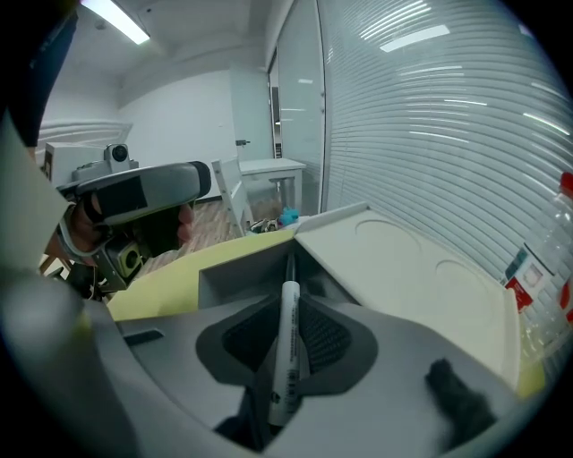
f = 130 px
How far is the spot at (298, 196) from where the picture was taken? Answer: ~105 centimeters
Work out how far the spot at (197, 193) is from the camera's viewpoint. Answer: ~8 centimeters
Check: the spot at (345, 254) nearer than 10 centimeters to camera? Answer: no
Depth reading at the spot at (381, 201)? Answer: ~46 centimeters
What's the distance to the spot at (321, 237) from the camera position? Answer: ~14 centimeters
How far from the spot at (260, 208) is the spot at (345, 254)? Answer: ~199 centimeters
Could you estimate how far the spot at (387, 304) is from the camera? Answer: ~8 centimeters
